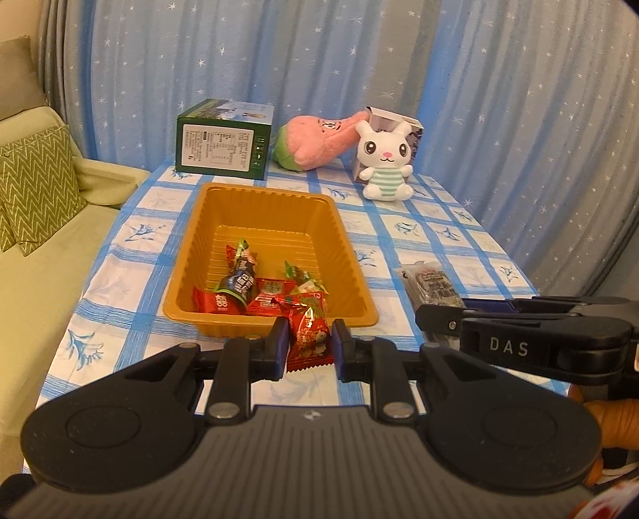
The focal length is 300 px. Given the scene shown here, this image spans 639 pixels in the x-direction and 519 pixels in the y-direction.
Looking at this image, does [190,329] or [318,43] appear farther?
[318,43]

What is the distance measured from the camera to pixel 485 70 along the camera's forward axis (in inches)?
26.78

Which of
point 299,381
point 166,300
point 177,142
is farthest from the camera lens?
point 177,142

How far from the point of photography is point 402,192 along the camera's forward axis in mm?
640

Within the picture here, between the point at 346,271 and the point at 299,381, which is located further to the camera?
the point at 346,271

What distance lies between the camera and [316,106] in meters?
0.88

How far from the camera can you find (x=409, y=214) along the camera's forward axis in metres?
0.65

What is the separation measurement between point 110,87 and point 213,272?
1.10 m

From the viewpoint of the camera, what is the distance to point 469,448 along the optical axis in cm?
4.3

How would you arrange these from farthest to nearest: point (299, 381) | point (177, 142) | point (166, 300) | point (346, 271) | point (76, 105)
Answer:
point (76, 105) → point (177, 142) → point (346, 271) → point (299, 381) → point (166, 300)

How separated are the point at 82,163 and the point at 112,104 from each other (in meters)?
0.27

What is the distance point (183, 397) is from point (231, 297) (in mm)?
264

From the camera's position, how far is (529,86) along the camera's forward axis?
2.138ft

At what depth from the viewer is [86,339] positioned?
0.833 feet

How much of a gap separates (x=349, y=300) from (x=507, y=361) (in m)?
0.24

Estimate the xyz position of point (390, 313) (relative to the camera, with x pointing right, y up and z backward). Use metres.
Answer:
(0.110, -0.085, -0.398)

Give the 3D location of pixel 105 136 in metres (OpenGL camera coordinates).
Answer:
(-0.896, 0.505, -1.000)

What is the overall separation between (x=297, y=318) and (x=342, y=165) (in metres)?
0.72

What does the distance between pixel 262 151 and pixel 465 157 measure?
674 millimetres

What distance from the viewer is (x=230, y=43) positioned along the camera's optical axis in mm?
737

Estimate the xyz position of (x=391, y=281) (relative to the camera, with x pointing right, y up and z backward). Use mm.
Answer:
(126, -45, -454)

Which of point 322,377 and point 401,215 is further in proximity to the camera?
point 401,215

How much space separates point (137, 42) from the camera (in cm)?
76.7
